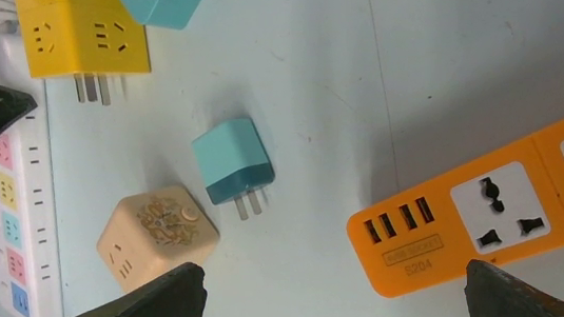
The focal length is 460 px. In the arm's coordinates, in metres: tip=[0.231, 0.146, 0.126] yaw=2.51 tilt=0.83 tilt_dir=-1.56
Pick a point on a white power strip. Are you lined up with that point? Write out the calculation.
White power strip: at (17, 169)
Spot straight below the gripper: (428, 218)
Gap right in the image: about -0.396 m
Gap up in the image: about -0.006 m, after correcting for the viewing angle (in raw pixels, the point is above the landing spot)
Image right, in the arm's axes = (cos(yaw), sin(yaw)) = (cos(2.51), sin(2.51)) = (-0.807, 0.590)
Image up, in the arm's axes = (-sin(yaw), cos(yaw)) = (-0.590, -0.807)
Move = gap right * image right + gap up * image up = -0.396 * (-0.807, 0.590) + (-0.006) * (-0.590, -0.807) = (0.323, -0.229) m
New position = tip + move = (0.231, 0.146) + (0.323, -0.229) = (0.554, -0.083) m
Distance to move = sqrt(0.323^2 + (-0.229)^2) = 0.396 m
Lined up (within 0.02 m)? 0.396 >= 0.02, so no
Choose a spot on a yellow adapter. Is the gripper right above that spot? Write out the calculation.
Yellow adapter: at (81, 34)
Spot straight below the gripper: (428, 218)
Gap right in the image: about -0.226 m
Gap up in the image: about 0.095 m
Image right, in the arm's axes = (cos(yaw), sin(yaw)) = (cos(2.51), sin(2.51)) = (-0.807, 0.590)
Image up, in the arm's axes = (-sin(yaw), cos(yaw)) = (-0.590, -0.807)
Move = gap right * image right + gap up * image up = -0.226 * (-0.807, 0.590) + 0.095 * (-0.590, -0.807) = (0.126, -0.210) m
New position = tip + move = (0.231, 0.146) + (0.126, -0.210) = (0.357, -0.064) m
Distance to move = sqrt(0.126^2 + (-0.210)^2) = 0.245 m
Lined up (within 0.02 m)? 0.245 >= 0.02, so no
